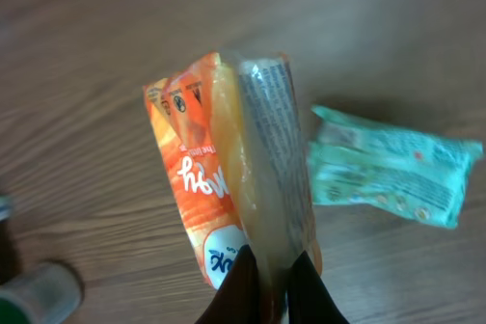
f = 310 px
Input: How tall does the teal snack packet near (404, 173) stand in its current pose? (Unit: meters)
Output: It stands 0.04 metres high.
